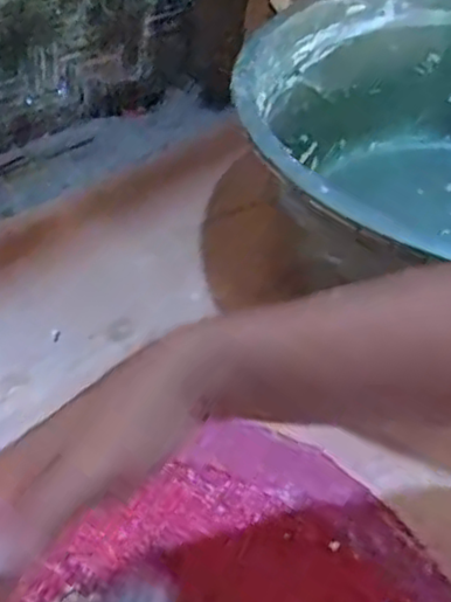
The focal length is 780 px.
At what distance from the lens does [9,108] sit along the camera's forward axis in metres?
0.904

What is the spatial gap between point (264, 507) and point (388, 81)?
1.470ft

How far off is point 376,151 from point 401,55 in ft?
0.327

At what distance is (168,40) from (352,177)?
1.223 ft

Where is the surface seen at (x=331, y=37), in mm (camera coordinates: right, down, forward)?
(103, -252, 740)

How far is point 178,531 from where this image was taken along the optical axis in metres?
0.527

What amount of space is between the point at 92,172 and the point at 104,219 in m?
0.167

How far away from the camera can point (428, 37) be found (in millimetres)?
756

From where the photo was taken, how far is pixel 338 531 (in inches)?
20.97

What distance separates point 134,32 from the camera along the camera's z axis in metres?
0.966

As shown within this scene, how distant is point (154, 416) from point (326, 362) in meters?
0.093

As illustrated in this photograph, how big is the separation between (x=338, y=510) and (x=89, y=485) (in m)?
0.287

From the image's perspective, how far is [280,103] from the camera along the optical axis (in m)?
0.727

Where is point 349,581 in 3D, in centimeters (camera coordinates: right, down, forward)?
(7.0, 16.2, 52.2)

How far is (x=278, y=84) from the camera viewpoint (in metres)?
0.689

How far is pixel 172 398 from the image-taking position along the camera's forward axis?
316 mm

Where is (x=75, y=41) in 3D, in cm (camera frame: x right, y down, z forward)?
(-18.3, -31.8, 91.4)

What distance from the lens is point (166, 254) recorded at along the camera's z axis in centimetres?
73.1
